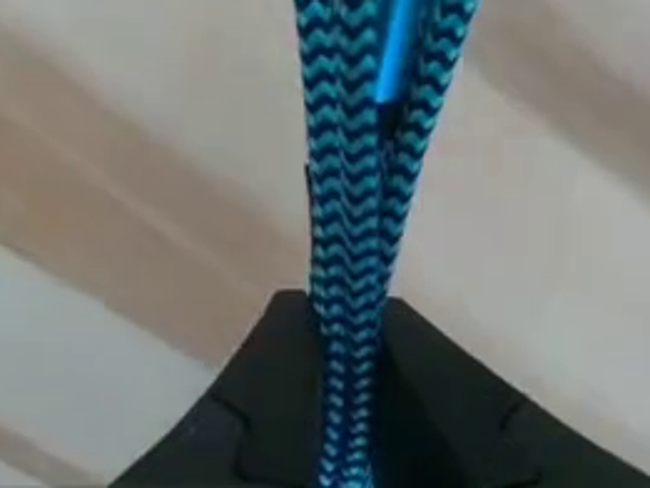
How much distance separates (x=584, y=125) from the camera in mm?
198

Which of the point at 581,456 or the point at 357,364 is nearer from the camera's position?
the point at 581,456

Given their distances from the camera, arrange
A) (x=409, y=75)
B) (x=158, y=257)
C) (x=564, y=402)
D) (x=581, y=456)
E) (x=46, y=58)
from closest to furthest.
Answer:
(x=581, y=456)
(x=409, y=75)
(x=46, y=58)
(x=158, y=257)
(x=564, y=402)

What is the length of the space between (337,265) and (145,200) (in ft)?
0.334

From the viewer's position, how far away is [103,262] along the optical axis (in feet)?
0.616

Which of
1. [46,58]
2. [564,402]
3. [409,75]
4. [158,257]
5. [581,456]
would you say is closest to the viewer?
[581,456]

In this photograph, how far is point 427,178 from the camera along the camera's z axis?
0.639 feet

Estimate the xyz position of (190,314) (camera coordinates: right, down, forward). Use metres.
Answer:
(-0.033, 0.017, 0.197)

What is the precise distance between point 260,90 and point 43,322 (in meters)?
0.075

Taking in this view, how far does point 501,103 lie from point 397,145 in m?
0.109

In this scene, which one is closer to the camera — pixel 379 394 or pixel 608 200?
pixel 379 394

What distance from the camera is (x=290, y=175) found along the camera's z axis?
0.189 metres

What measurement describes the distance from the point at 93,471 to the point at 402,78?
0.159 m

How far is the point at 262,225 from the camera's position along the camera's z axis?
7.55 inches

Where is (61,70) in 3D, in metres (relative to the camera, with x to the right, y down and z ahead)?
(-0.057, -0.037, 0.169)

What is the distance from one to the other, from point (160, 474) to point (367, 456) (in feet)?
0.126

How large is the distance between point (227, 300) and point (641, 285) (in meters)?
0.107

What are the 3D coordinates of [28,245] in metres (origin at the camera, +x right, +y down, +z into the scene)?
(-0.068, 0.000, 0.183)

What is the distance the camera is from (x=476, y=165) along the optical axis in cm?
19.6

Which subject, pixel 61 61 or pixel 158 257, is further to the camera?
pixel 158 257

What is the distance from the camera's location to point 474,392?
0.259ft

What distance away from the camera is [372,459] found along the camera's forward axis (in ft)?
0.306

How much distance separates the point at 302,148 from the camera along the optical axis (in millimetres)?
186
